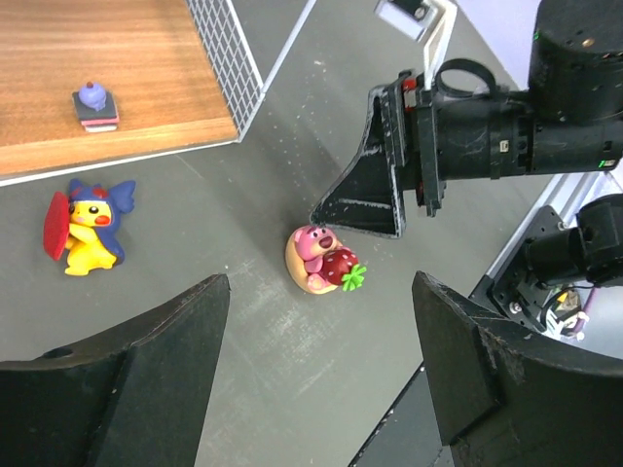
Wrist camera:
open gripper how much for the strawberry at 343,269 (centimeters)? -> 3.7 cm
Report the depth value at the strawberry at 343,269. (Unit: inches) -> 12.0 in
